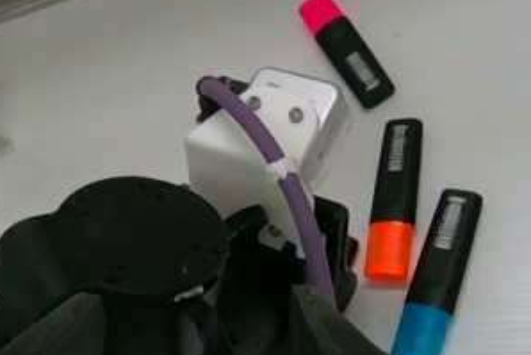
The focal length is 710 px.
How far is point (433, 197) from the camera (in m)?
0.422
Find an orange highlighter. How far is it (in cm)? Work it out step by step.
Location: (401, 150)
Endpoints: (373, 197), (416, 202)
Apparent size = √((416 - 373)² + (202 - 197)²) = 43 px
Actual size ≈ 2.5 cm
Distance from the camera = focal length · actual size / apparent size = 710 · 2.5 / 43 = 41.3 cm
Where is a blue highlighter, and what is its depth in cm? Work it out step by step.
Location: (437, 280)
Endpoints: (415, 272), (461, 285)
Apparent size = √((461 - 415)² + (285 - 272)²) = 48 px
Actual size ≈ 2.5 cm
Distance from the camera = focal length · actual size / apparent size = 710 · 2.5 / 48 = 37.0 cm
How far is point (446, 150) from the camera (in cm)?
43.1
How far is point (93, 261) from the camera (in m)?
0.209
